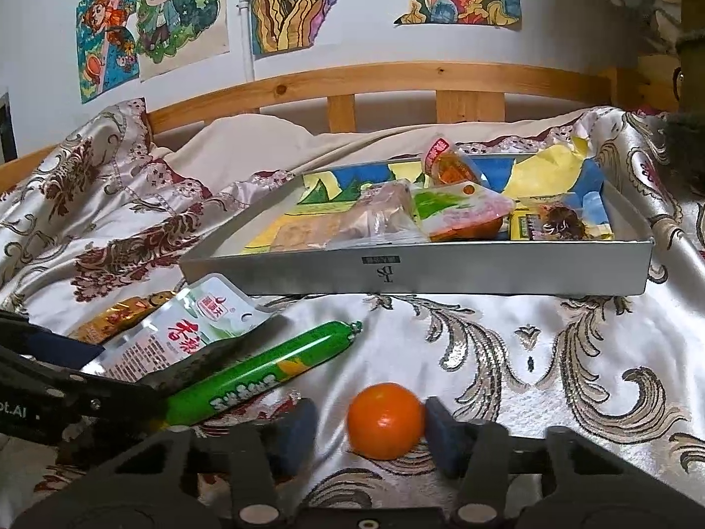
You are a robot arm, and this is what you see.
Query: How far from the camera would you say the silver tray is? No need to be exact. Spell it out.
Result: nine inches
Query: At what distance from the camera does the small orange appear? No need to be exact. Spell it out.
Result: five inches
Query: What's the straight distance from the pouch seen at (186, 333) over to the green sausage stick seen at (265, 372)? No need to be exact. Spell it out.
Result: three inches
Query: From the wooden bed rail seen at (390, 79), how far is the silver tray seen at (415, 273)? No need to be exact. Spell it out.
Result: twenty inches
